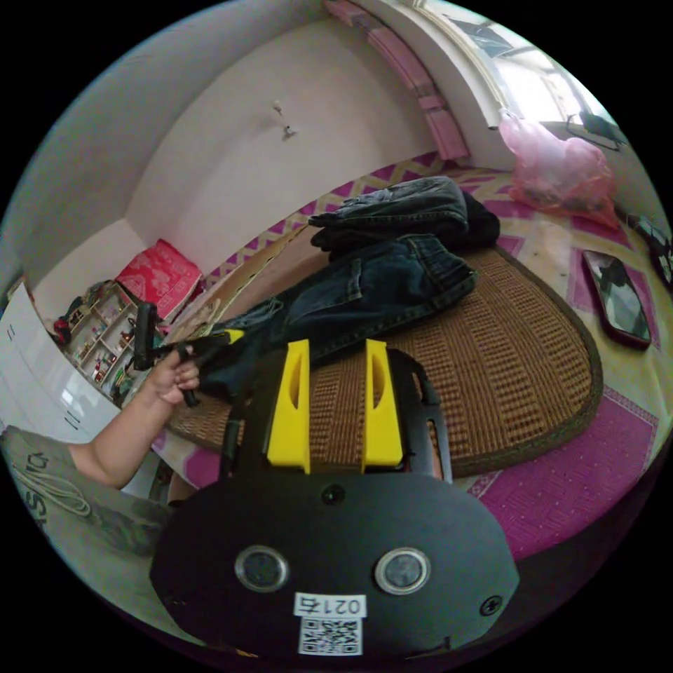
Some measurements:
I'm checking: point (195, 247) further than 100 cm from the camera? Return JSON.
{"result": true}
